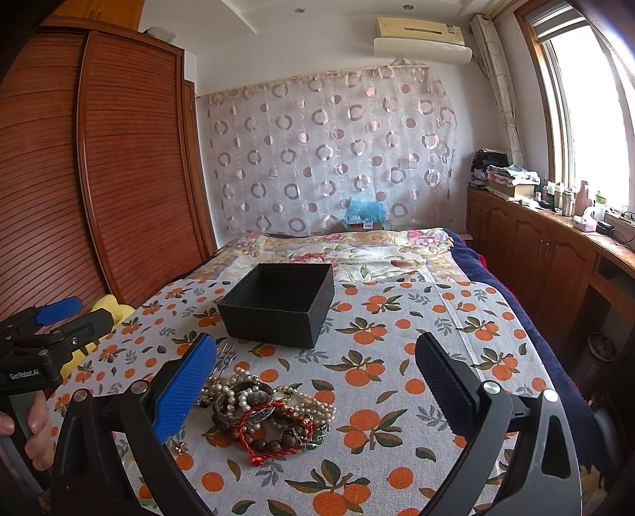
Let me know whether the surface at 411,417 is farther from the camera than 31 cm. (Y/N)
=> N
